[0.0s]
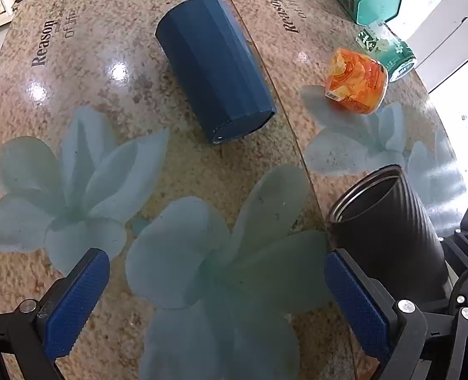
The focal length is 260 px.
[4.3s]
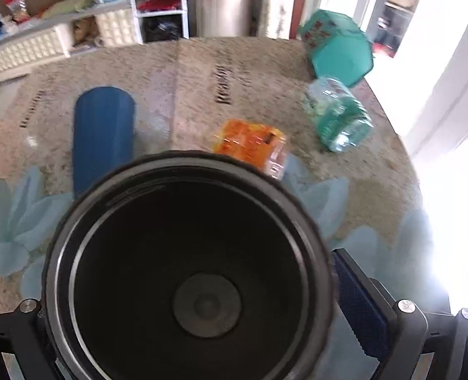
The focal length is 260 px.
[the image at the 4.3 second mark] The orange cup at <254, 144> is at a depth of 21.5 cm.
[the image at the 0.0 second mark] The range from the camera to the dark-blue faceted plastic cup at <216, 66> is 17.0 cm.
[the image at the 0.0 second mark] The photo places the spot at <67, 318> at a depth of 6.7 cm.
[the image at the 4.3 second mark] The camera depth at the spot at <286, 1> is 111.1 cm.
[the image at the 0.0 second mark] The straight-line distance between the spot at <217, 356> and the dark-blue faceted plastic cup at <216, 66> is 22.2 cm.
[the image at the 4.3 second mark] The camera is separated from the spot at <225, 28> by 134.2 cm.
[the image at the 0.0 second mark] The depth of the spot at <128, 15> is 23.8 cm.
